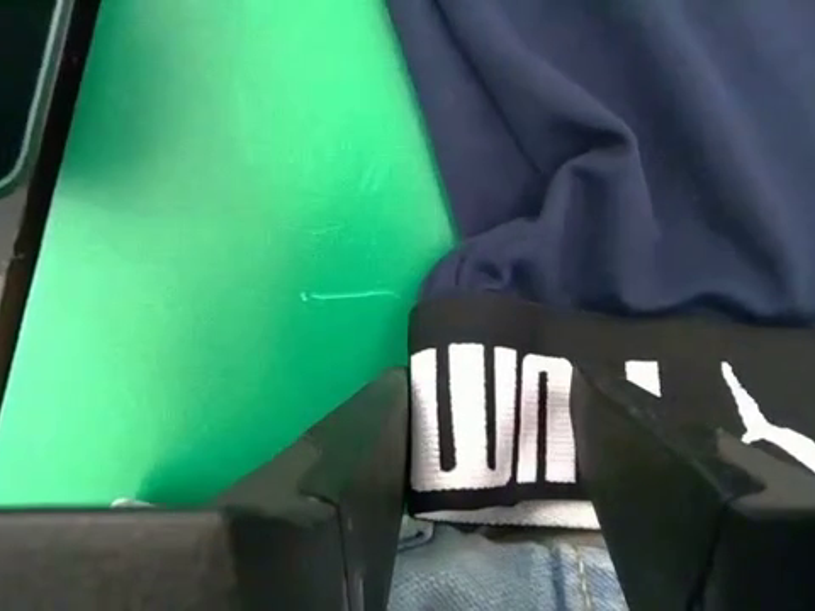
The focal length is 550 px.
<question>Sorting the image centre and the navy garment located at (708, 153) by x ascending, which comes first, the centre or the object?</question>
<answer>The centre</answer>
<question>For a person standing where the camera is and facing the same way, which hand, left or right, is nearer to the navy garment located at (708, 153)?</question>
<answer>Right</answer>
